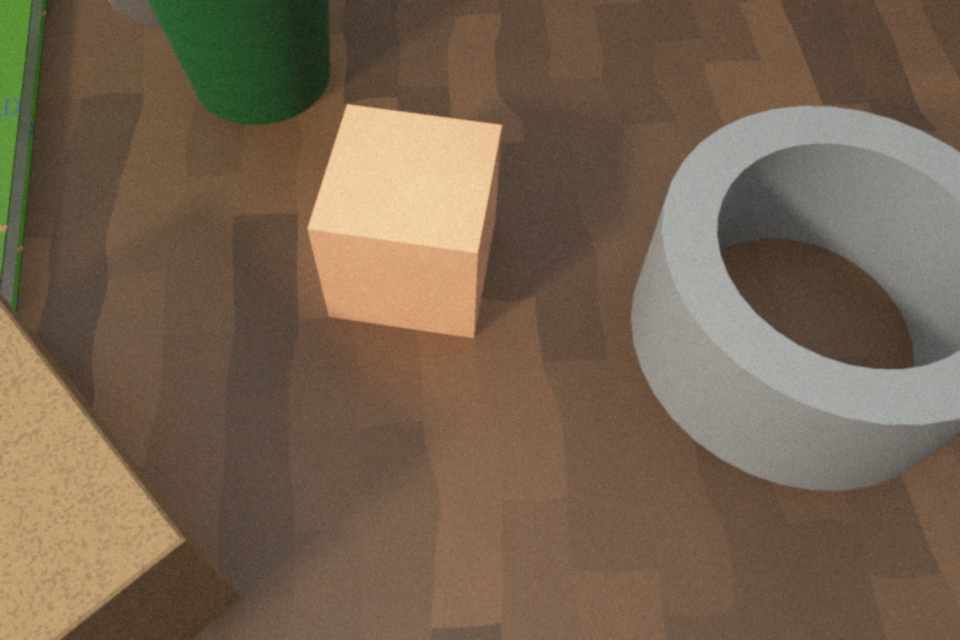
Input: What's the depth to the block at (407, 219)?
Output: 24 centimeters
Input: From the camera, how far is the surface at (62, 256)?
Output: 28 centimeters
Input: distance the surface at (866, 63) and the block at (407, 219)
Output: 22 centimeters
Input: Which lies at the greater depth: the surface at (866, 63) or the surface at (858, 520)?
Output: the surface at (866, 63)
